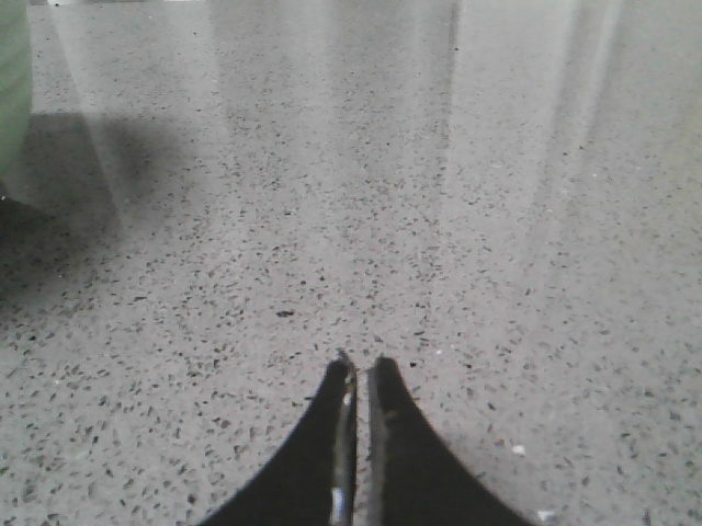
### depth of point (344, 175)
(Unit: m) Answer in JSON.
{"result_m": 0.269}

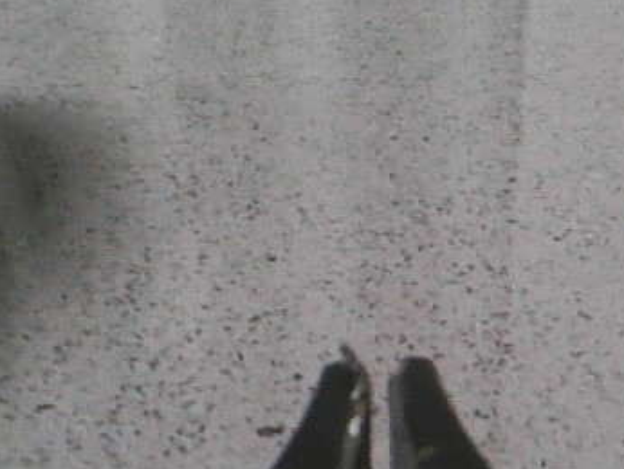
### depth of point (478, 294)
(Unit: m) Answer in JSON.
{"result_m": 0.236}

